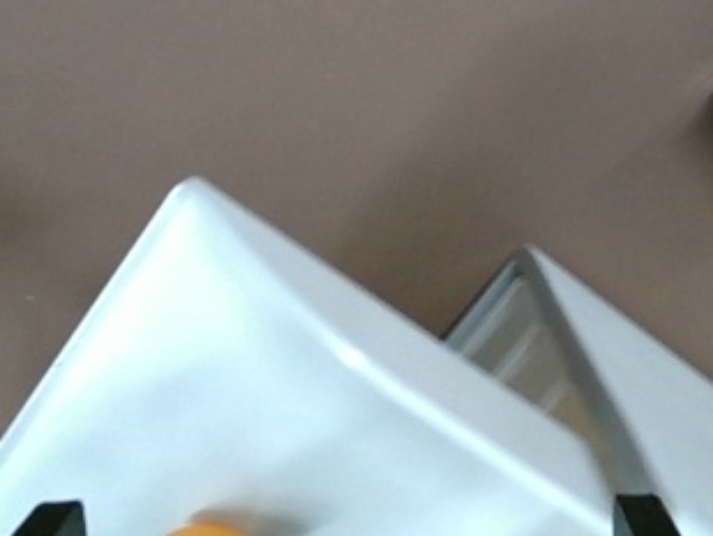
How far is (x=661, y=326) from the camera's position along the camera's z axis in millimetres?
532

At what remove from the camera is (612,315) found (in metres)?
0.494

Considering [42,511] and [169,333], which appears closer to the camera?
[42,511]

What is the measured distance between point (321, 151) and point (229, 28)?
0.085m

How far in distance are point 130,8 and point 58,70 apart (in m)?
0.055

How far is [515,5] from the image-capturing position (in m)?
0.473

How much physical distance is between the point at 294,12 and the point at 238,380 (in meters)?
0.243

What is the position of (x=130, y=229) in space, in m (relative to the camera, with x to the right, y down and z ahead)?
(-0.132, -0.023, 0.530)

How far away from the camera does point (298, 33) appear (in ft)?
1.592

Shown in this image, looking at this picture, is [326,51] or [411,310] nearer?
[326,51]

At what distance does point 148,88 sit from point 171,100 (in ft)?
0.046

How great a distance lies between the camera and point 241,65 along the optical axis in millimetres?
493

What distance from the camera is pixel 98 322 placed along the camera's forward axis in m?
0.308

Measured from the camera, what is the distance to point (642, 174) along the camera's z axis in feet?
1.643

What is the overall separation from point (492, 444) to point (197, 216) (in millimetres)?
119

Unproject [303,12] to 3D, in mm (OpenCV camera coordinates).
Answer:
(-29, -140, 481)

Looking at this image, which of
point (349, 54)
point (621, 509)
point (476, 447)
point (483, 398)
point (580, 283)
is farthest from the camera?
point (580, 283)

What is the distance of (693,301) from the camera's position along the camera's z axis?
0.526 m

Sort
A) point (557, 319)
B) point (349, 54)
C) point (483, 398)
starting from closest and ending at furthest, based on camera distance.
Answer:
point (483, 398)
point (557, 319)
point (349, 54)

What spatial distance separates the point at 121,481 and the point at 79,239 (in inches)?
9.34

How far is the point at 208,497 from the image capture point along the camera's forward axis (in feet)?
1.088

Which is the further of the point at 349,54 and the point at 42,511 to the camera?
the point at 349,54

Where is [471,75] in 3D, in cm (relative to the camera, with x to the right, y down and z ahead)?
(6.4, -10.7, 48.7)
